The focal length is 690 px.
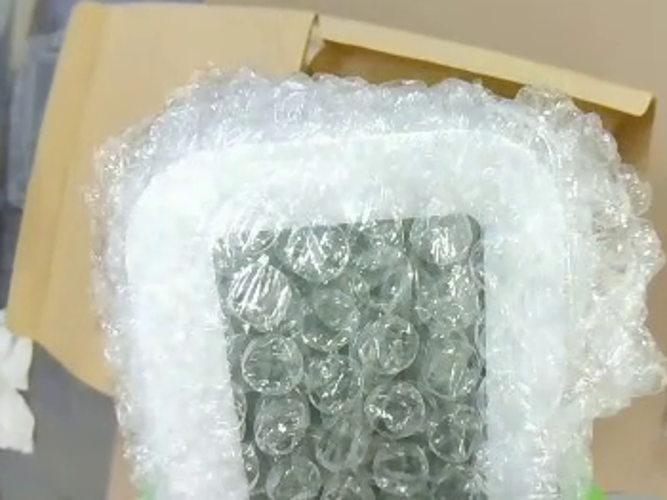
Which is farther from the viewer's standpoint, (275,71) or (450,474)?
(275,71)

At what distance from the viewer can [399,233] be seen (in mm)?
96

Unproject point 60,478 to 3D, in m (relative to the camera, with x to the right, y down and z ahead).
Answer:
(-0.645, 0.532, 1.482)

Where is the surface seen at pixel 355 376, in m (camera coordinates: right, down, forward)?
(0.003, 0.019, 0.101)

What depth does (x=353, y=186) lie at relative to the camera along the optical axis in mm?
95

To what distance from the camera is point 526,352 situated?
0.323ft

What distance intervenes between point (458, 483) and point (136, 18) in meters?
0.399

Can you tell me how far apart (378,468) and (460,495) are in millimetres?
14

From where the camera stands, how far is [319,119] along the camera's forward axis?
0.098 metres

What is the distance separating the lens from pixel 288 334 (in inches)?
3.93

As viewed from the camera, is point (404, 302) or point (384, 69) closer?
point (404, 302)

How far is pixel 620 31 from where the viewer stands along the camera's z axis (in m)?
0.405

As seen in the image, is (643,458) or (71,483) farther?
(71,483)

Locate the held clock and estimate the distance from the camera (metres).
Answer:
(351,357), 0.100 metres

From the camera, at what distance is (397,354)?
100 mm

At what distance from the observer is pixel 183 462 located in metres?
0.104

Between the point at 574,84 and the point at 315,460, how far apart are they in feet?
0.912

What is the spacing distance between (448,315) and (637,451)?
0.387m
